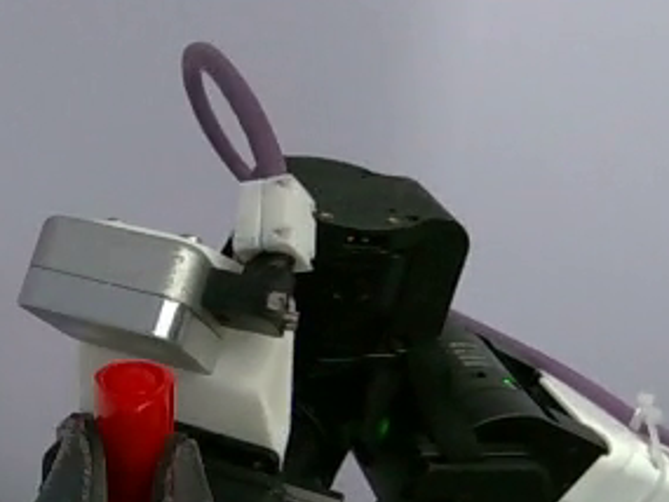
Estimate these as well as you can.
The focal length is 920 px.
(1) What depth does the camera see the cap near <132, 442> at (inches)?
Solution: Roughly 5.1 inches
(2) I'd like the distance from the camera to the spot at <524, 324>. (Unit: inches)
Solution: Roughly 30.3 inches
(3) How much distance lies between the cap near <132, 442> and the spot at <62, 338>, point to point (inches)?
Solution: Roughly 26.7 inches
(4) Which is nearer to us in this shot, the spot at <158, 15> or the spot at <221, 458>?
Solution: The spot at <221, 458>
